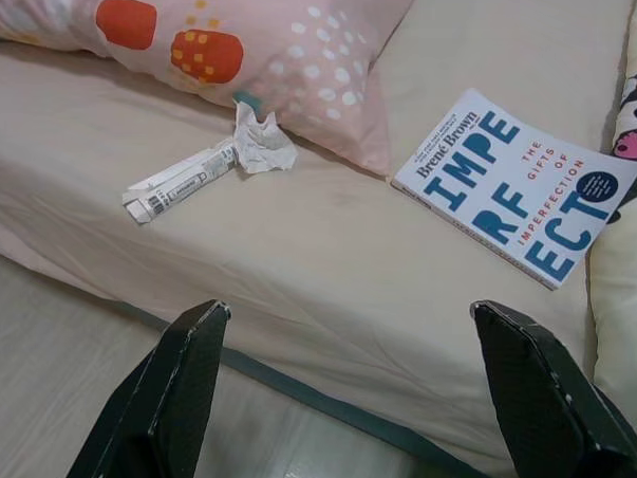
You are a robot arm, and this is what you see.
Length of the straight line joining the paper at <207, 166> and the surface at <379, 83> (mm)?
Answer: 261
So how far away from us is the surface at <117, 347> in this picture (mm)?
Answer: 795
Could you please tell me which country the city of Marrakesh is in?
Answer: Marrakesh is in Morocco.
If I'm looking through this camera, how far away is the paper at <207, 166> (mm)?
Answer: 451
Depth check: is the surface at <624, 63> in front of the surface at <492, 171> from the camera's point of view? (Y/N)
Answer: N
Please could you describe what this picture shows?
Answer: The picture looks down past two black gripper fingers at a bed with a pale sheet, where a crumpled white wrapper and a paperback book lie near a pink patterned pillow.
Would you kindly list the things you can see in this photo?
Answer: I can see a patterned pink pillow, a crumpled white wrapper, a paperback book, a bed with a pale sheet, part of another patterned item at the right edge, the floor and two black gripper fingers.
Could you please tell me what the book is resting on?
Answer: The book is resting on a mattress covered with a pale beige sheet.
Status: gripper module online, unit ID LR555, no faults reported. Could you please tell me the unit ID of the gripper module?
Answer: The unit ID is LR555.
